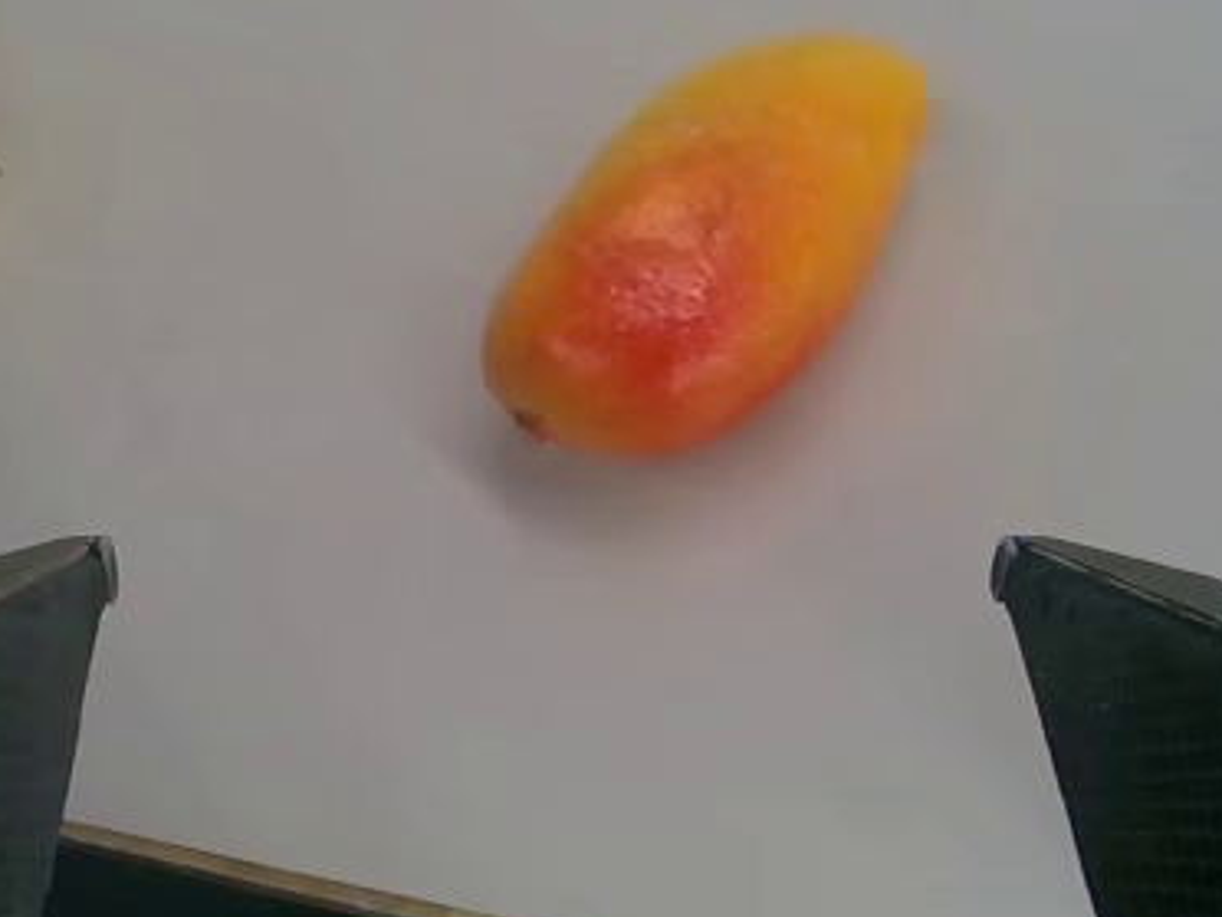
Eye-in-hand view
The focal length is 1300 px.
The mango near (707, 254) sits 22.4 centimetres from the camera.
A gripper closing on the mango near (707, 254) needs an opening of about 5.4 centimetres.
